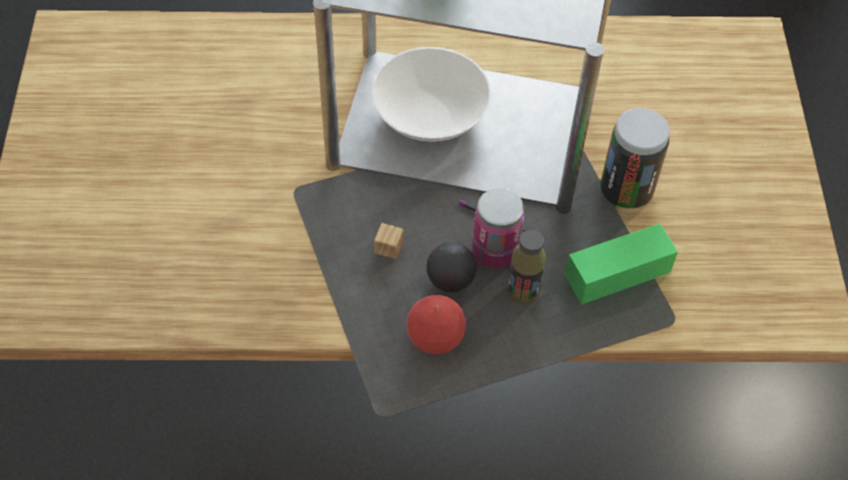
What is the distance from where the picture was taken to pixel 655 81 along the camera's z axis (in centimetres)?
182.0

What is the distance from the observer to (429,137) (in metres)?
1.679

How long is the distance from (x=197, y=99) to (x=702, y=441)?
1.298 m

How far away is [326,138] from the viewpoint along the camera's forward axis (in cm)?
165.2

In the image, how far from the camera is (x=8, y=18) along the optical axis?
3.096 metres

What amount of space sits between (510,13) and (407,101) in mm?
357

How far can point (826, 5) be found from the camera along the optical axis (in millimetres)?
3184

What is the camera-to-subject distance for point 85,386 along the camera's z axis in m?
2.507

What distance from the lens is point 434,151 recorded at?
67.98 inches

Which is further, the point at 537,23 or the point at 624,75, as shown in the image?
the point at 624,75

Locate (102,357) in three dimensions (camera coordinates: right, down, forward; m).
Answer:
(-0.418, 0.153, 1.559)

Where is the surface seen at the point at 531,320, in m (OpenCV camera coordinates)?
(0.142, 0.106, 1.578)

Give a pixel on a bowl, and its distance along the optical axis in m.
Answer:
[431,93], 1.783 m

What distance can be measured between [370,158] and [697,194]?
468mm

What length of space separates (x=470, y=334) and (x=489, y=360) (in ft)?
0.147

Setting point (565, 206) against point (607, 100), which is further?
point (607, 100)

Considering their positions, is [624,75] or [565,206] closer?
[565,206]

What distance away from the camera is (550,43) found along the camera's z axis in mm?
1425
